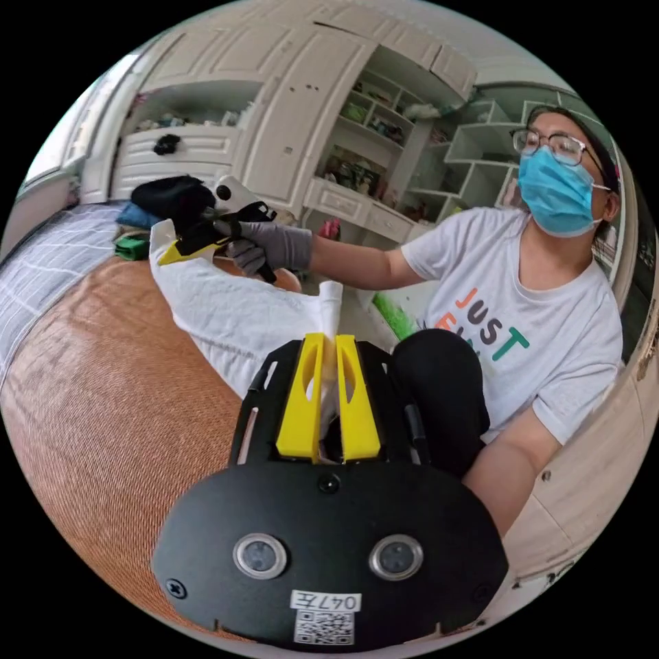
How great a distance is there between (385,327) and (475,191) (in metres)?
2.372

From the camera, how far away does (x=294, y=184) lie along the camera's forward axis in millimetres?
1832

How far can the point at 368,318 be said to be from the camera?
11.111ft

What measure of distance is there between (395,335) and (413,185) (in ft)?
9.379

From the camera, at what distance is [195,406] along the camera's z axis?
0.360 m

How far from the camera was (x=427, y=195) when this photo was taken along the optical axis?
257.0 centimetres

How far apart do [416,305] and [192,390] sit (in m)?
2.557

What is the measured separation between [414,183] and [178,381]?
4250mm

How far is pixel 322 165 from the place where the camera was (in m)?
2.442

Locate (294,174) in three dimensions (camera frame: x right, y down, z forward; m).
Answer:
(-0.429, -1.849, 1.755)

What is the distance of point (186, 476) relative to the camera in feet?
0.839

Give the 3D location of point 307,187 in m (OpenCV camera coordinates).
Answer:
(-0.293, -1.742, 1.880)

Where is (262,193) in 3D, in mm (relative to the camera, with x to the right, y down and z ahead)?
(-806, -1645, 1807)

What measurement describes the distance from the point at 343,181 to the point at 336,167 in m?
0.318

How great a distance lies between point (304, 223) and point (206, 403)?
2413 millimetres

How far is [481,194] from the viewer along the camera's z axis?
166.0cm

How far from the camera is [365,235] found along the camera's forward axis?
3244 mm

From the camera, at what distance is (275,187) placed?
1.804 m
